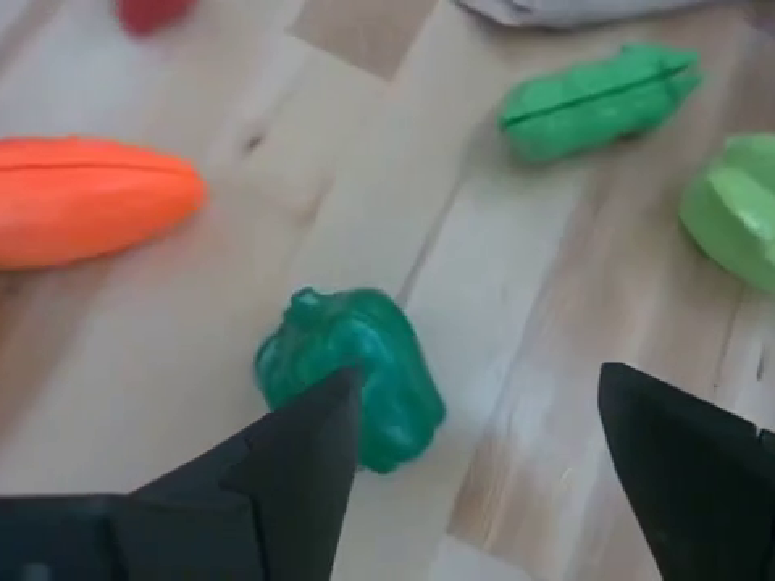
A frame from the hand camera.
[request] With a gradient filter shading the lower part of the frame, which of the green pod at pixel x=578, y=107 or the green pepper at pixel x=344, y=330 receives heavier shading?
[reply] The green pepper
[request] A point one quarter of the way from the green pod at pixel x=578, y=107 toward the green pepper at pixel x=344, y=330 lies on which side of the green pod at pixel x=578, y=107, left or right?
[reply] Left
